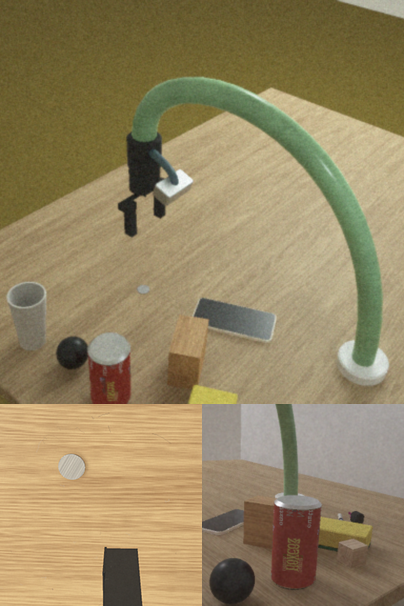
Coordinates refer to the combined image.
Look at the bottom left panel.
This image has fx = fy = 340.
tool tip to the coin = 17.3 centimeters.
